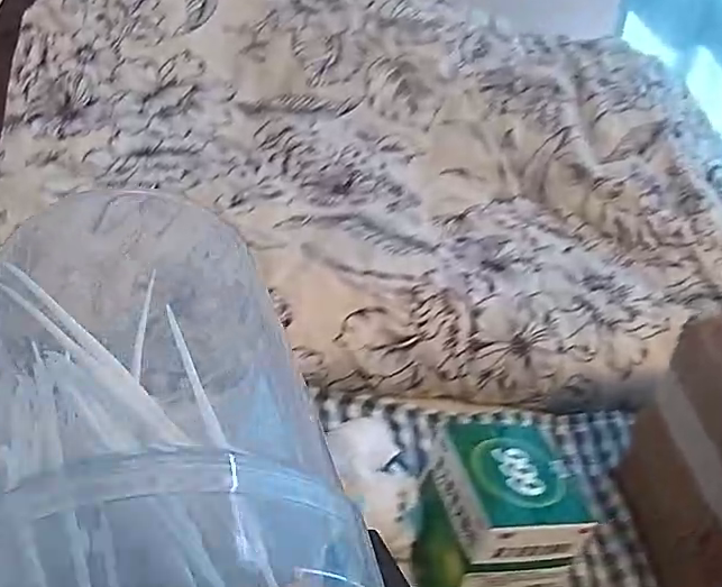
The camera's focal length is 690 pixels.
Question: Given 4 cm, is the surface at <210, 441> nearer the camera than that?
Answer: No.

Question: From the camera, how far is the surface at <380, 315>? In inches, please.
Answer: 21.0

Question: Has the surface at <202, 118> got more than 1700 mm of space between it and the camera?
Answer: No.

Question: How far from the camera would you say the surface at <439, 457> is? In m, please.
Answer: 0.414

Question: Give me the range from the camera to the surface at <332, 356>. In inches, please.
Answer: 20.4

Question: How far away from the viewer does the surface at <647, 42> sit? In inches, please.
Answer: 54.2

